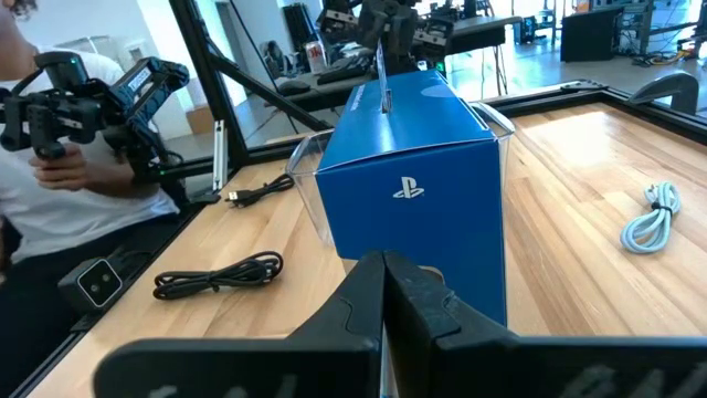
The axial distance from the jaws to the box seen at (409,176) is 0.023 m.
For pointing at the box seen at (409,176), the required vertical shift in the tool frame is up.
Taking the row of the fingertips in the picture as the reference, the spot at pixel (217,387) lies below it.
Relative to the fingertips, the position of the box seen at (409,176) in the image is higher.
